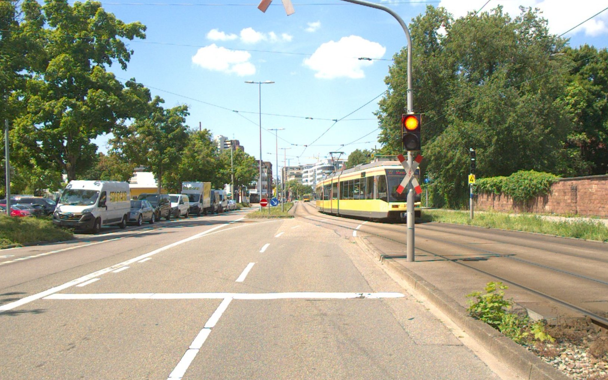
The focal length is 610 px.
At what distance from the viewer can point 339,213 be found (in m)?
44.4

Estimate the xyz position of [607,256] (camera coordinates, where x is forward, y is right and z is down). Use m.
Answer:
(13.12, 6.65, 1.39)

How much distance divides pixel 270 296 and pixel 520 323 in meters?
3.98

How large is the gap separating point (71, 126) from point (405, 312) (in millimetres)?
27790

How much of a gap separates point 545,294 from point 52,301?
716 centimetres

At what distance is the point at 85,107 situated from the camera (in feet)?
113

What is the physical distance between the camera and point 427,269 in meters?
11.2

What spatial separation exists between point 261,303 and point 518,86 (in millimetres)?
51186

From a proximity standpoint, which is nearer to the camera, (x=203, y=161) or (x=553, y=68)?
(x=553, y=68)

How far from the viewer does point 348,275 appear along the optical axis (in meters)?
11.6

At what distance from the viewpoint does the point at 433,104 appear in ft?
181

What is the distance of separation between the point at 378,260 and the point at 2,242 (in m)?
14.3

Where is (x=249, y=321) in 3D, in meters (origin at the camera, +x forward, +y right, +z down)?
(7.45, -0.67, 1.54)

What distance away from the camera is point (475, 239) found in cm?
1864

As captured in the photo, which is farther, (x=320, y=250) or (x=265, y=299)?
(x=320, y=250)

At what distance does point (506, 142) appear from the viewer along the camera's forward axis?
164 ft

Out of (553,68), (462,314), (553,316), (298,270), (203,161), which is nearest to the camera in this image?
(553,316)

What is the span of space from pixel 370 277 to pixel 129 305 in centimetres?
457

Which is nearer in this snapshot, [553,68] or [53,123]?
[53,123]

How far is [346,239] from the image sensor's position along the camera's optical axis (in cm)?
2065

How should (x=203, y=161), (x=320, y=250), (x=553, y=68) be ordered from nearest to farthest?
(x=320, y=250)
(x=553, y=68)
(x=203, y=161)

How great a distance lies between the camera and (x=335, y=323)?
726cm

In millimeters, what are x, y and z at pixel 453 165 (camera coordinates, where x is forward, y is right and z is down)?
(51341, 12758, -1955)
